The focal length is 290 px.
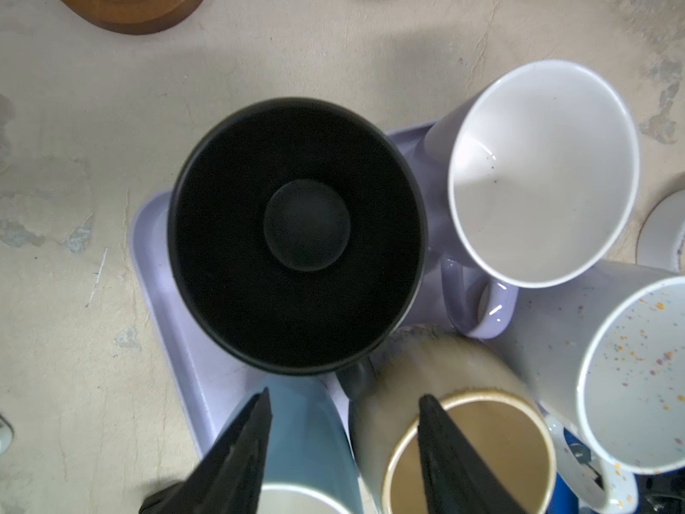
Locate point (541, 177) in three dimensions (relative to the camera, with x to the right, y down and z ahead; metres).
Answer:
(0.114, -0.043, 0.162)

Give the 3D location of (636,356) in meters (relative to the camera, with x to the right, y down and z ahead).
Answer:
(0.179, 0.056, 0.176)

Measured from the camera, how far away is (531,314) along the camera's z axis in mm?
158

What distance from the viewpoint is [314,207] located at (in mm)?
191

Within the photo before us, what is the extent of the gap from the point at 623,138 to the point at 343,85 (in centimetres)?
15.1

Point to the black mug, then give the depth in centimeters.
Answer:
[298, 231], 19.3 centimeters

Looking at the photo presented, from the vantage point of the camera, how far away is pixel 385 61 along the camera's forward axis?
0.623ft

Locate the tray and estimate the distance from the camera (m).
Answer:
(147,250), 0.187 m

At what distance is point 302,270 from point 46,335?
0.579 ft

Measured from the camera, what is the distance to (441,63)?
7.62 inches

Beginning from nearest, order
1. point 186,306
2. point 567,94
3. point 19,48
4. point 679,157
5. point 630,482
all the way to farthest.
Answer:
point 186,306 < point 567,94 < point 630,482 < point 19,48 < point 679,157

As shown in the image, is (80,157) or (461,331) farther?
(80,157)

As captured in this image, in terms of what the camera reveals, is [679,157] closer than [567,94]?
No

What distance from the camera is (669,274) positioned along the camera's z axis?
125mm

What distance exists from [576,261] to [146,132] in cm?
25.0

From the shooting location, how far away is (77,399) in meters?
0.202

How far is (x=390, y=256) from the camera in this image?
128mm

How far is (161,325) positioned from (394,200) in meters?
0.170

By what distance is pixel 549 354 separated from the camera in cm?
14.2
